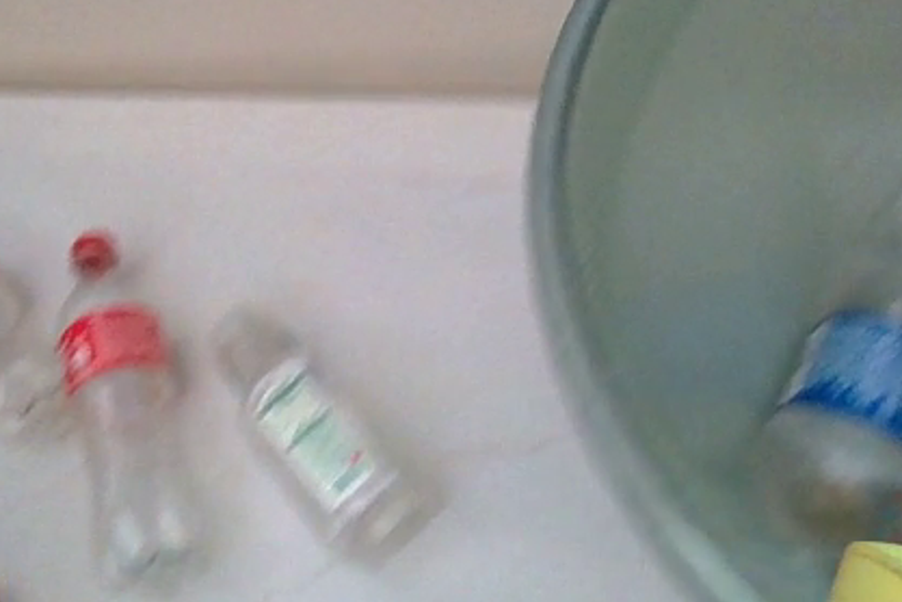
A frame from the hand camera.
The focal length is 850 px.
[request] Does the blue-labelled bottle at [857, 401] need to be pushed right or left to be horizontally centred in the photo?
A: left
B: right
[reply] A
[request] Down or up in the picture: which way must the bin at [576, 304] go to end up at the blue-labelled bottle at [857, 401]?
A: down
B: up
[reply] A
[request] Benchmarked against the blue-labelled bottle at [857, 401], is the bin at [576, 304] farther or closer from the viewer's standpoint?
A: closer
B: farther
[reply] A
